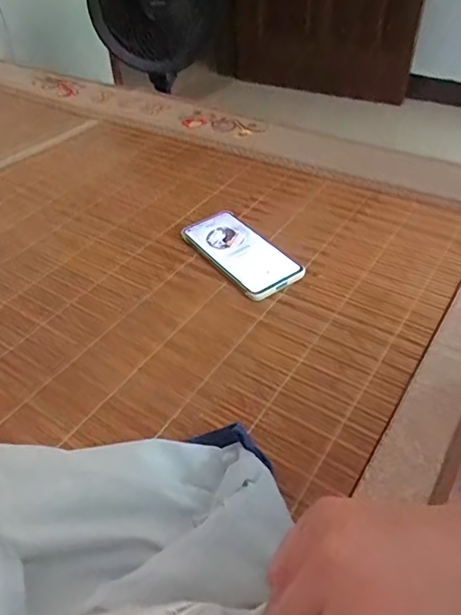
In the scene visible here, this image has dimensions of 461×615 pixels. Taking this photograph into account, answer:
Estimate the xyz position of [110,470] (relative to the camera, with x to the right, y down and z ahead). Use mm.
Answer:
(-88, 119, 355)

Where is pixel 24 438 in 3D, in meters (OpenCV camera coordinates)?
(-0.174, 0.110, 0.408)

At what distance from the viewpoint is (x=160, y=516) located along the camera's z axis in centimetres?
32.7

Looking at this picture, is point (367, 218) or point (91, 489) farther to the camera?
point (367, 218)

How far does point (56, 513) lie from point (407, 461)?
0.261 metres

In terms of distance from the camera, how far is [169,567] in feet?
0.927

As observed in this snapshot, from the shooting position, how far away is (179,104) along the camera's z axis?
0.908 metres

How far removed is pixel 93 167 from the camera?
0.769 m

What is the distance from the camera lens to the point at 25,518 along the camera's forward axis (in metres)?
0.326

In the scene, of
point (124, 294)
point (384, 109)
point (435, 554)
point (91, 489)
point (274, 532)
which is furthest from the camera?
point (384, 109)

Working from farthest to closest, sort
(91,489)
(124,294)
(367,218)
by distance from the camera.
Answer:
(367,218) → (124,294) → (91,489)

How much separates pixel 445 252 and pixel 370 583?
1.556 ft

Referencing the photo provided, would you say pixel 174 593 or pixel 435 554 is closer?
pixel 435 554

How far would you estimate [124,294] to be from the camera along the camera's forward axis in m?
0.541

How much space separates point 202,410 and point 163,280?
0.188 metres

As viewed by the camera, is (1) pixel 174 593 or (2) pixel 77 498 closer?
(1) pixel 174 593

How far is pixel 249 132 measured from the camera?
816 millimetres

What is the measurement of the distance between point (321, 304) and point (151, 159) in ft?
1.375

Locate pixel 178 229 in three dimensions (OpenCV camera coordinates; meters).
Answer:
(-0.068, -0.101, 0.628)

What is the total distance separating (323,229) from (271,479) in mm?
362

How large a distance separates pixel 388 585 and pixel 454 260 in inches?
18.05

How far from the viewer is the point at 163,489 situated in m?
0.342

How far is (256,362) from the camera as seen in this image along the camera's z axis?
0.460 m
